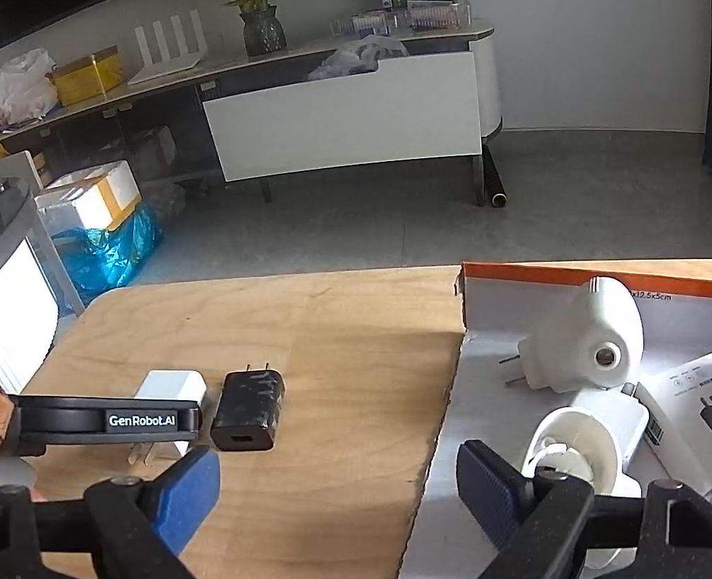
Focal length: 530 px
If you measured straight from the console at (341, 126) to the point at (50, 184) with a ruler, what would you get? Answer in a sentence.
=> Measured point to point, the console at (341, 126) and the point at (50, 184) are 81.6 cm apart.
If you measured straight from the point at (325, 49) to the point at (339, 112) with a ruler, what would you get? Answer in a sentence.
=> Measured point to point, the point at (325, 49) and the point at (339, 112) are 17.3 cm apart.
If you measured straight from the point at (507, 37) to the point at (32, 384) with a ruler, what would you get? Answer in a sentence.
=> Measured point to point, the point at (507, 37) and the point at (32, 384) are 140.5 cm apart.
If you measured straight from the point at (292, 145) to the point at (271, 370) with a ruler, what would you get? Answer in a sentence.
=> Measured point to point, the point at (292, 145) and the point at (271, 370) are 90.2 cm apart.
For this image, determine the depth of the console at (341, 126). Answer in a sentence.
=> The range from the camera to the console at (341, 126) is 108.9 cm.
